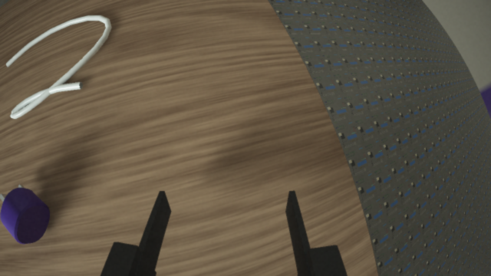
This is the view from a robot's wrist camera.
- The charger — left of the gripper or not? (yes/no)
- Yes
- How far is the surface at <176, 173> beyond where the jaws currently end, along the gripper axis? Tell me briefly.
- Estimated 2.9 cm.
- Determine if the surface at <176, 173> is positioned left of the end effector. (yes/no)
- Yes
- The surface at <76, 119> — left of the gripper or not? (yes/no)
- Yes
- Where does the surface at <97, 127> sit laterally compared with the fingertips? Answer in a sentence.
- It's 11.1 cm to the left.
- Q: Based on the wrist camera image, which vertical direction must the end effector shift to point directly at the surface at <76, 119>? Tell me briefly.
- Up, in the camera frame.
- Going 8 cm along the direction the fingers point: short of the surface at <76, 119> still? (yes/no)
- No
- How far ahead, along the approach direction, is the surface at <97, 127> from the gripper fingers? Tell me briefly.
- The surface at <97, 127>: 4.7 cm.
